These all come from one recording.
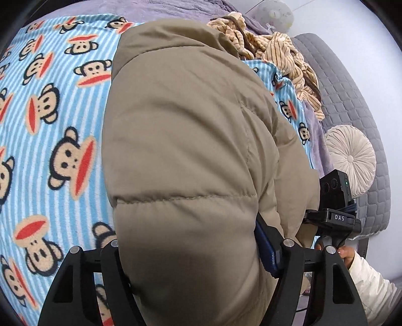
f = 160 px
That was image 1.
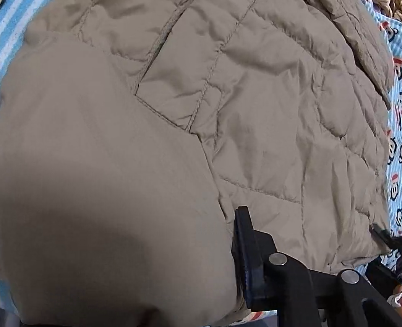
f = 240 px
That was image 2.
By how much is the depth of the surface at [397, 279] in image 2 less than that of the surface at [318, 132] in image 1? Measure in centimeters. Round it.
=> 27 cm.
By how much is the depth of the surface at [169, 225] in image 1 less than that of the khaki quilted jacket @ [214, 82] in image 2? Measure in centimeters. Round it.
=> 7 cm.
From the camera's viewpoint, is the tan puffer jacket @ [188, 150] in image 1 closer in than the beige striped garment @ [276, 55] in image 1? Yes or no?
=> Yes.
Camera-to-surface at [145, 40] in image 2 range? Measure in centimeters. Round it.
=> About 11 cm.
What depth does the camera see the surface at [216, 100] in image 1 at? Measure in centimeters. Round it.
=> About 8 cm.
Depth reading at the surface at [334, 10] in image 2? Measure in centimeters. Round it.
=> About 22 cm.
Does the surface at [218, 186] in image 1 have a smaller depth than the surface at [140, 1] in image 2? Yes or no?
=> Yes.
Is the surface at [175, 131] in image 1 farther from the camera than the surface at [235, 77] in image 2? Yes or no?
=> No.
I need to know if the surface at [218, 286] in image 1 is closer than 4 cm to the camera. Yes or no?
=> No.
